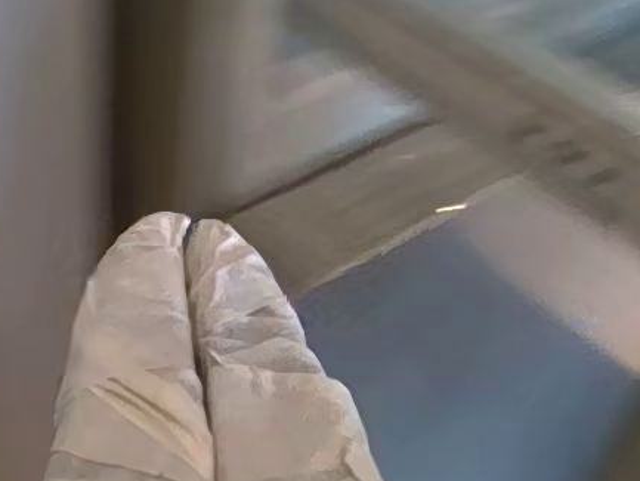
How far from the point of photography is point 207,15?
1.350 feet

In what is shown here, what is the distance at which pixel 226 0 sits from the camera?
0.41m

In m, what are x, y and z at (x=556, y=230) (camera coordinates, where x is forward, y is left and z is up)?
(0.643, -0.138, 0.005)

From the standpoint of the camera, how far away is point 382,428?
65.1 centimetres

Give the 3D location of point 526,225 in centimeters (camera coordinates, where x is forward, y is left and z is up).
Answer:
(60.5, -11.4, 0.8)

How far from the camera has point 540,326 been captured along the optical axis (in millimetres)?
741

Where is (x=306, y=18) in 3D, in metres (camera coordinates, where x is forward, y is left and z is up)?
(0.471, 0.009, 0.103)

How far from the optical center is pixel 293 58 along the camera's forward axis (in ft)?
1.54

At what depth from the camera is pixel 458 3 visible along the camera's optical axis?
1.449 feet

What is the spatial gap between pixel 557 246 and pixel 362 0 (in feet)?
0.88

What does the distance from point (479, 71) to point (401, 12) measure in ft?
0.15

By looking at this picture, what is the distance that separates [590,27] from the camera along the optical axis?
0.66 m

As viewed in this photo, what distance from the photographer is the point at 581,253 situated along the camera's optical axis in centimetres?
70.7

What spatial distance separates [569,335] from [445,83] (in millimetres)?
404

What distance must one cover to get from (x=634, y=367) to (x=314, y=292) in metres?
0.65

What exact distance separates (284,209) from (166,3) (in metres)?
0.13

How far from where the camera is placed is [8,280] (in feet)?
1.43
